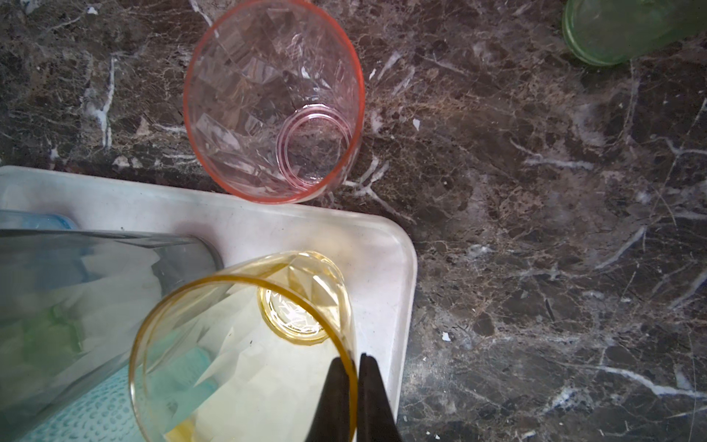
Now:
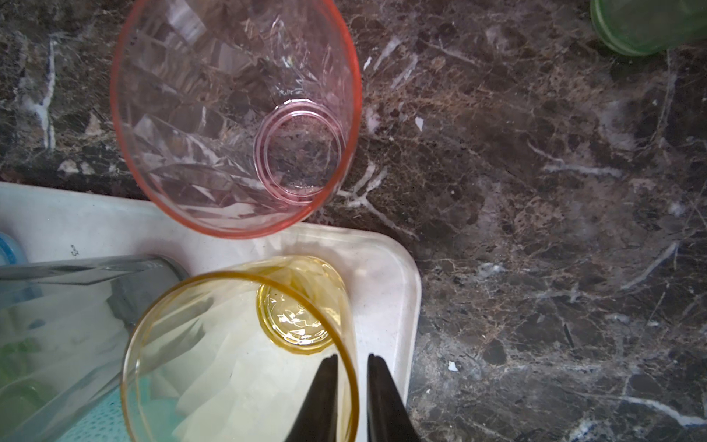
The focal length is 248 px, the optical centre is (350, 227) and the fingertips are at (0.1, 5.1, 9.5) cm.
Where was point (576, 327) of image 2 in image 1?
[557, 302]
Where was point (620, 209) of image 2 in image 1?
[593, 198]
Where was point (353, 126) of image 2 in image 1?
[357, 124]
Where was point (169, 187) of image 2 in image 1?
[219, 169]
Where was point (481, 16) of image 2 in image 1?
[469, 33]
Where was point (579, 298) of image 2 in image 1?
[558, 277]
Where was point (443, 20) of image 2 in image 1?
[436, 38]
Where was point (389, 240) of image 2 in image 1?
[390, 223]
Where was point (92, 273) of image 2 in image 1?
[139, 240]
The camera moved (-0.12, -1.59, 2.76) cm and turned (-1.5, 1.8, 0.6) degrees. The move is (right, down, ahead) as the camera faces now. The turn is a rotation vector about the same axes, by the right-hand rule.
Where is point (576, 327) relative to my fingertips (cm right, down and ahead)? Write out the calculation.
In image 1: (557, 302)
Lens distortion: small
With the camera's turn undone = (557, 302) rotated by (1.5, -1.8, -0.6) degrees = (543, 291)
Shift in y = 291 − 327 = -36 px
Pixels from centre = 291 − 227 = 64 px
Depth = (focal length × move down − pixels from centre × move ahead) / shift = (248 × (-1.59) − 64 × 2.76) / (-36) = (-394.32 − 176.64) / (-36) = -570.96 / (-36) = 15.9 cm
Right of the camera ≈ 14.6 cm
Down from the camera ≈ 6.0 cm
Offset = (right, down, depth) − fingertips = (14.6, 6.0, 15.9) − (0.1, 5.1, 9.5) = (14.5, 0.9, 6.4) cm
Between the fingers? no
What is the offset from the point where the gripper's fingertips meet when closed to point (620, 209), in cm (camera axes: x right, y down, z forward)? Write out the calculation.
In image 1: (593, 198)
Lens distortion: small
With the camera's turn undone = (593, 198) rotated by (1.5, -1.8, -0.6) degrees = (579, 190)
Shift in x = 579 − 620 = -41 px
Pixels from centre = 579 − 350 = 229 px
Depth = (focal length × move right − pixels from centre × move ahead) / shift = (248 × (-0.12) − 229 × 2.76) / (-41) = (-29.76 − 632.04) / (-41) = -661.8 / (-41) = 16.1 cm
Right of the camera = (x − centre x) × depth / focal length = (620 − 350) × 16.1 / 248 = 17.5 cm
Down from the camera = (y − centre y) × depth / focal length = (209 − 227) × 16.1 / 248 = -1.2 cm
Offset = (right, down, depth) − fingertips = (17.5, -1.2, 16.1) − (0.1, 5.1, 9.5) = (17.4, -6.3, 6.6) cm
Between the fingers? no
